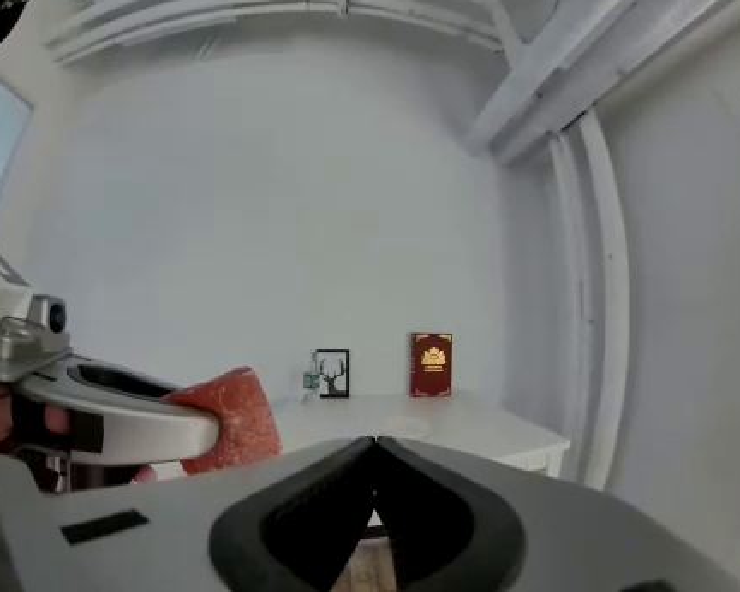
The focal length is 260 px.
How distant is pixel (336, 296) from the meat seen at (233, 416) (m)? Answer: Roughly 0.93 m.
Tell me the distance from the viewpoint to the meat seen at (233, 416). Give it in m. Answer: Roughly 0.13 m.
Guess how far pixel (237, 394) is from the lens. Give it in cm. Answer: Roughly 14 cm.
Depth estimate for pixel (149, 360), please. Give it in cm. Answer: Roughly 93 cm.
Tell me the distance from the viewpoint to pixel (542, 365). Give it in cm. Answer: Roughly 114 cm.
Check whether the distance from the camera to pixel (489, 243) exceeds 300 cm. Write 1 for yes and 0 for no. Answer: 0
